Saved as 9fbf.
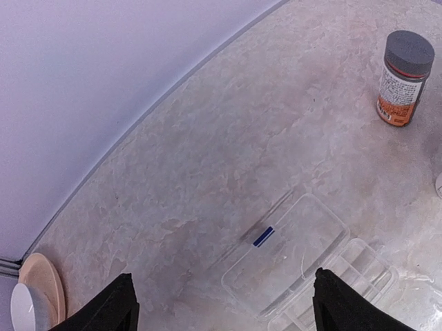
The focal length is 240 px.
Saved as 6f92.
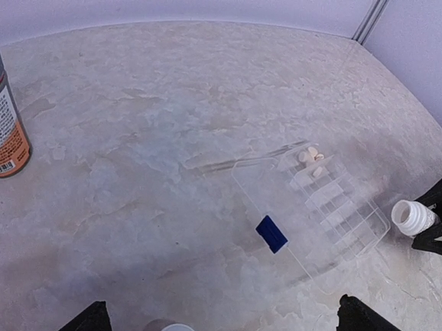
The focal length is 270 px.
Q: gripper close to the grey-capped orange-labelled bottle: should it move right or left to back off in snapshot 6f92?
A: Right.
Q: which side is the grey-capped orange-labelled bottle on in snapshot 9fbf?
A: Right.
